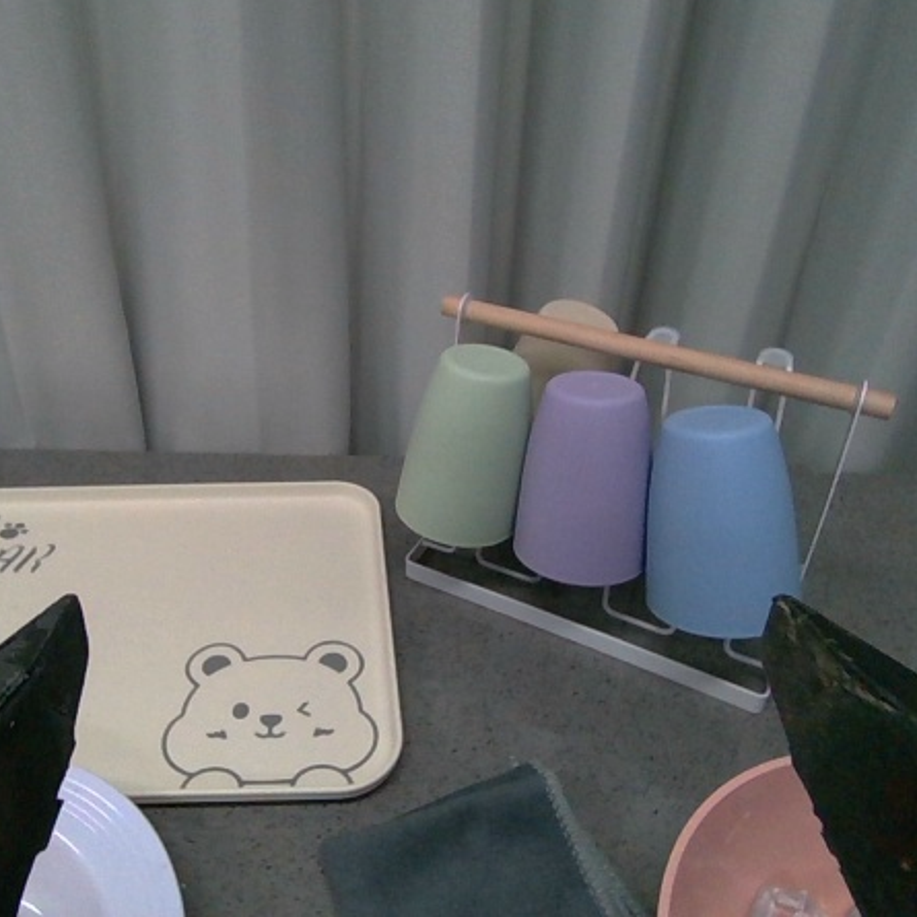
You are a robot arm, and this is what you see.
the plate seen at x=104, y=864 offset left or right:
Left: 11.3 cm
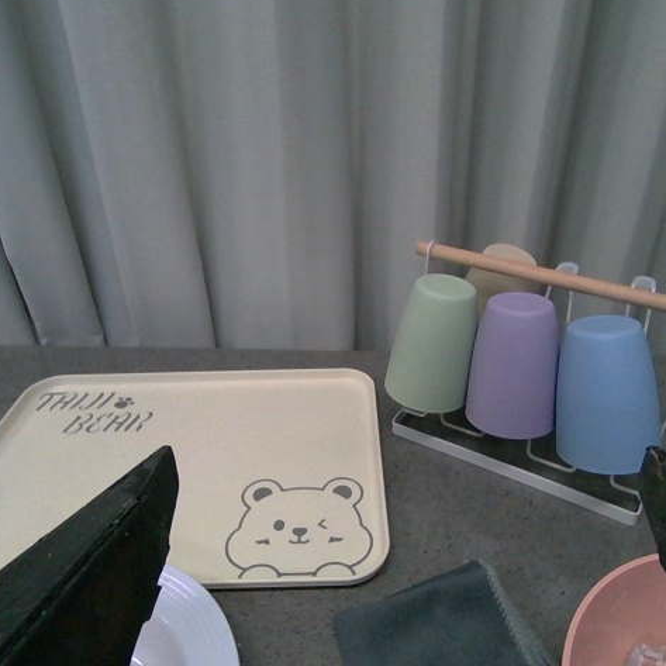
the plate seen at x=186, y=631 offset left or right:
Left: 11.4 cm
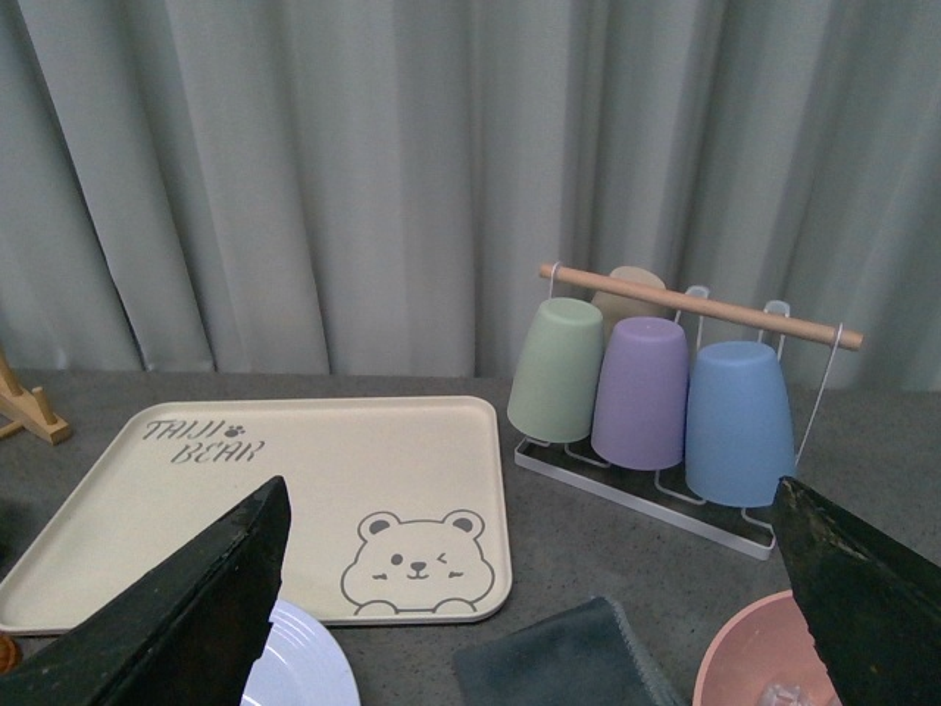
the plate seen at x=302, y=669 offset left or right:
Left: 11.3 cm
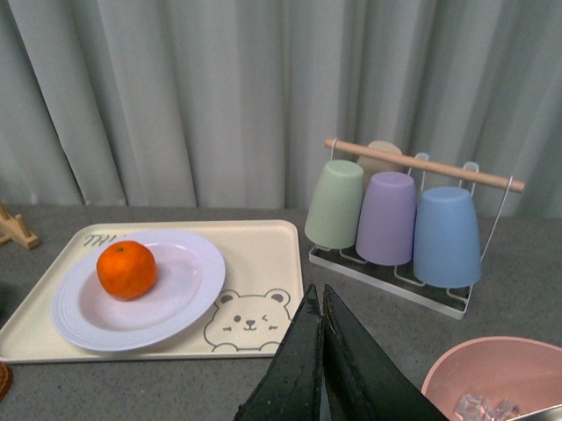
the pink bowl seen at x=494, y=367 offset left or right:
Right: 19.2 cm
